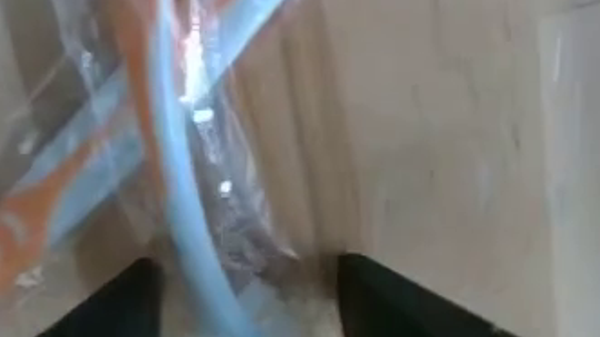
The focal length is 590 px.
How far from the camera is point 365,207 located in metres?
0.110

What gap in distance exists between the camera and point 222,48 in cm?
9.6

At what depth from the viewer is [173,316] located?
10.8 cm

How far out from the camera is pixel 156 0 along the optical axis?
3.52 inches

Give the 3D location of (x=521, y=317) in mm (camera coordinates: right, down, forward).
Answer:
(42, 29, 122)

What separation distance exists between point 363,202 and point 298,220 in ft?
0.040

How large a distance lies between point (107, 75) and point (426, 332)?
0.207 feet

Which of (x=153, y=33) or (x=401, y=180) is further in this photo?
(x=401, y=180)

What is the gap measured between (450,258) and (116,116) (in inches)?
2.64

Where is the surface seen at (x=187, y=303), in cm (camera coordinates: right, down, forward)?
(-2.1, 2.5, 10.8)

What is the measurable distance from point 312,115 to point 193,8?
1.09 inches

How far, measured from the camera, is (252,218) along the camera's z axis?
0.107m

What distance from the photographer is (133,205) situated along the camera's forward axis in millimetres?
101

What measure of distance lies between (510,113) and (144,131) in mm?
65

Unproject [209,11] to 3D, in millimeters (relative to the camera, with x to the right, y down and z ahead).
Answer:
(-15, -25, 93)

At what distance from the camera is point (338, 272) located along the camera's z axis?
4.22 inches

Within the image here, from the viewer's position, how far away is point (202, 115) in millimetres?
98

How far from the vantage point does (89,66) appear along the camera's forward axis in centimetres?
9.5

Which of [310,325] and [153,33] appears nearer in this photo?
[153,33]

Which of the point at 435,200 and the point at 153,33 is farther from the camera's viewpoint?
the point at 435,200

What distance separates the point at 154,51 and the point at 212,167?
0.075 ft
